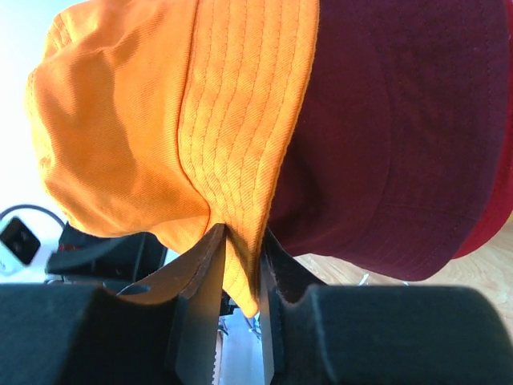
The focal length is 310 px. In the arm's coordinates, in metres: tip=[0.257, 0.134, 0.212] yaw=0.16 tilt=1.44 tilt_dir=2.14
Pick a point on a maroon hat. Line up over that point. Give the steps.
Maroon hat: at (389, 168)
Going straight down, the gripper lands at: (356, 237)
Offset right in the picture: about 0.024 m
Offset up in the picture: about 0.033 m
Picture right, in the arm's axes = (cos(yaw), sin(yaw)) = (cos(0.16), sin(0.16)) = (0.987, 0.159)
Picture up, in the arm's axes = (-sin(yaw), cos(yaw)) = (-0.159, 0.987)
Move = offset right * picture right + offset up * picture up = 0.024 * (0.987, 0.159) + 0.033 * (-0.159, 0.987) = (0.018, 0.036) m
Goal = tip + move = (0.257, 0.134) + (0.018, 0.036) = (0.275, 0.170) m
Length of the move = sqrt(0.018^2 + 0.036^2) = 0.040 m
Lined up before the move (within 0.02 m)? 0.040 >= 0.02, so no
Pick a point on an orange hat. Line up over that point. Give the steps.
Orange hat: at (163, 102)
Going straight down, the gripper lands at: (356, 237)
Offset right in the picture: about 0.019 m, ignoring height (the point only appears left of the landing spot because of the viewpoint)
Offset up in the picture: about 0.051 m
Picture right, in the arm's axes = (cos(yaw), sin(yaw)) = (cos(0.16), sin(0.16)) = (0.987, 0.159)
Picture up, in the arm's axes = (-sin(yaw), cos(yaw)) = (-0.159, 0.987)
Move = offset right * picture right + offset up * picture up = 0.019 * (0.987, 0.159) + 0.051 * (-0.159, 0.987) = (0.011, 0.053) m
Goal = tip + move = (0.257, 0.134) + (0.011, 0.053) = (0.268, 0.187) m
Length of the move = sqrt(0.011^2 + 0.053^2) = 0.054 m
Lined up before the move (within 0.02 m)? 0.054 >= 0.02, so no
